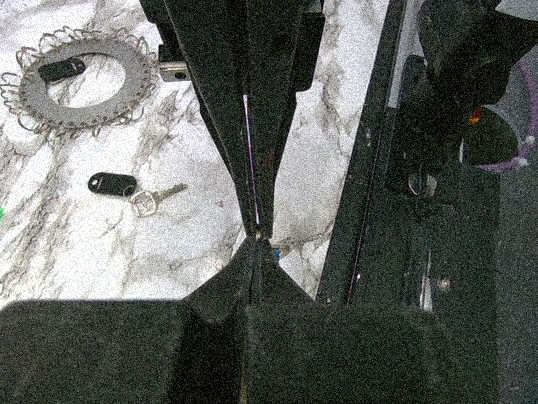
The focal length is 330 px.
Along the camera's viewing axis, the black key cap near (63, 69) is 370 millimetres out.
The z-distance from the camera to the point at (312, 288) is 283 millimetres.
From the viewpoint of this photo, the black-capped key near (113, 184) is 311 millimetres away.
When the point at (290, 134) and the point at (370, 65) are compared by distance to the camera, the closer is the point at (290, 134).
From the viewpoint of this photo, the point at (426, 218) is 315 millimetres away.
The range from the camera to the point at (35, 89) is 357 millimetres.
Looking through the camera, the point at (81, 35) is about 402 millimetres away.
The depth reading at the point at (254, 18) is 106 millimetres.
